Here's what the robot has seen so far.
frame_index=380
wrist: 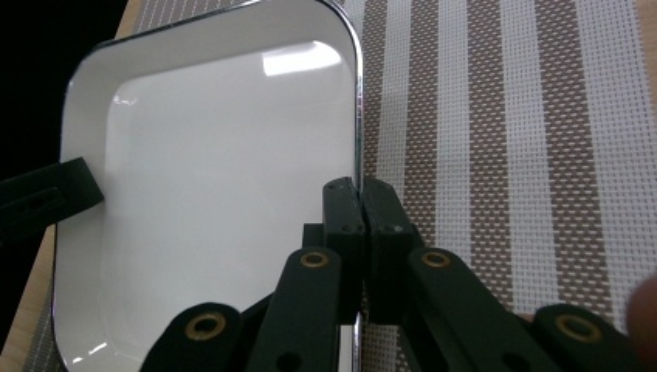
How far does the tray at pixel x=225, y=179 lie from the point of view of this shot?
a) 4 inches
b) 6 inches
b
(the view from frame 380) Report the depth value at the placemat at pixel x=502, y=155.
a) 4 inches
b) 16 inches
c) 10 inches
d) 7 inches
a
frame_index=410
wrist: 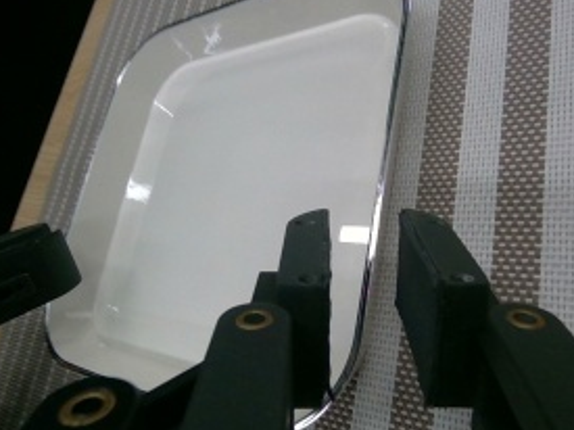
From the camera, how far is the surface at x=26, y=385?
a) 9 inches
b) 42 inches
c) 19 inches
a
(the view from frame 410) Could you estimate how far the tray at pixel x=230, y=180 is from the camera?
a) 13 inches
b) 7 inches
b
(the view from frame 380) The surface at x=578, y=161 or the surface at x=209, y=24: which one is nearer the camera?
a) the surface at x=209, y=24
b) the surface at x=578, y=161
b
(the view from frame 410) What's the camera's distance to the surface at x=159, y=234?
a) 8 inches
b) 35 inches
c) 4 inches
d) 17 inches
a
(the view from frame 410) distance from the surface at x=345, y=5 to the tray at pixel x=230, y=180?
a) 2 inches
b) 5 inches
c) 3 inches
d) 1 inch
c
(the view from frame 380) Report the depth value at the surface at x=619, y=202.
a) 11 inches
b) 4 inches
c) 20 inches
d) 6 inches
b
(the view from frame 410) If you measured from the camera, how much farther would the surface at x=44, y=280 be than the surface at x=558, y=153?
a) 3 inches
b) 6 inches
a
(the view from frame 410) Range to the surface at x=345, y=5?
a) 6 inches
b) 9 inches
a
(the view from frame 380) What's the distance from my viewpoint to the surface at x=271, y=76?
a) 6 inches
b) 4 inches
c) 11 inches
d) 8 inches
a
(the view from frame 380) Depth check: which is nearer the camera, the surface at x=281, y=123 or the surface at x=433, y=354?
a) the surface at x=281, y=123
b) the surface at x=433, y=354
b
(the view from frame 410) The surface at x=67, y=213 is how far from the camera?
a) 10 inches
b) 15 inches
a
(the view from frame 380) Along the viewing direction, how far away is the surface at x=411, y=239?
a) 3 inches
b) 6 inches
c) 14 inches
a
